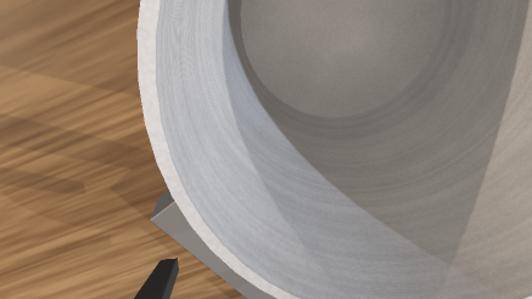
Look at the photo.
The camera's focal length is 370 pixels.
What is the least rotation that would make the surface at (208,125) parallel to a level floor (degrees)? Roughly 88°.
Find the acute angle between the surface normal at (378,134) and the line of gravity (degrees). Roughly 79°.
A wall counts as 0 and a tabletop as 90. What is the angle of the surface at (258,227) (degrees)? Roughly 1°.
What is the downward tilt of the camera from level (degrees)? Roughly 64°.
